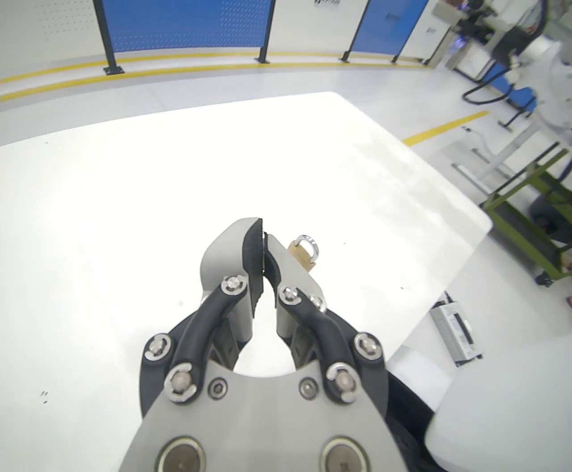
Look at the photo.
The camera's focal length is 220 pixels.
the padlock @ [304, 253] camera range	11.3 inches.
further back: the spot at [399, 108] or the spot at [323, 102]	The spot at [399, 108].
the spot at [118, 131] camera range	15.0 inches.
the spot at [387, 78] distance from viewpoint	108.3 inches.
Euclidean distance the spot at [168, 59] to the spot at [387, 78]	107.1 inches.
